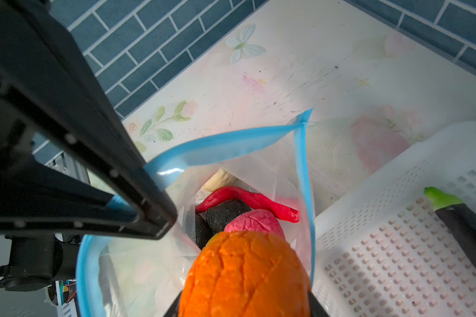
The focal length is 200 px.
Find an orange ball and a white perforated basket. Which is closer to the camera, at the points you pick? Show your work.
Orange ball: at (244, 310), depth ≈ 6.7 cm
White perforated basket: at (407, 298), depth ≈ 26.6 cm
Comparison: 6.7 < 26.6
Closer: orange ball
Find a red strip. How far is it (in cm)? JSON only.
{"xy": [226, 193], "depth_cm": 30.4}
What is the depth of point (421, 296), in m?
0.26
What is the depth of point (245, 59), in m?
0.47
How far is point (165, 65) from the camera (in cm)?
53.2
